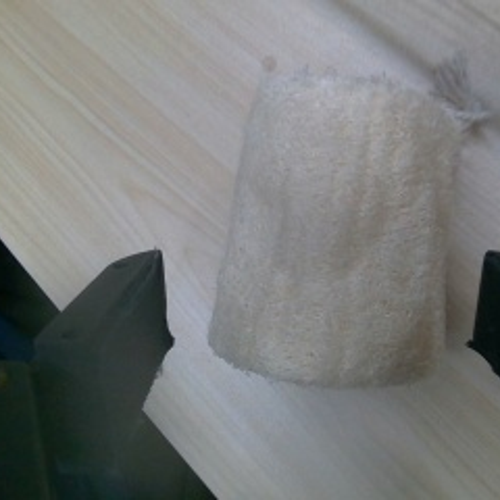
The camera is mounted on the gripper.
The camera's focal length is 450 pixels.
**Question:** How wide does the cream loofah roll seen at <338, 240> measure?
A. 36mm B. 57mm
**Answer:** B

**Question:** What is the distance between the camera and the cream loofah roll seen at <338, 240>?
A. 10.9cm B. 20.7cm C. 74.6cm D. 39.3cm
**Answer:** A

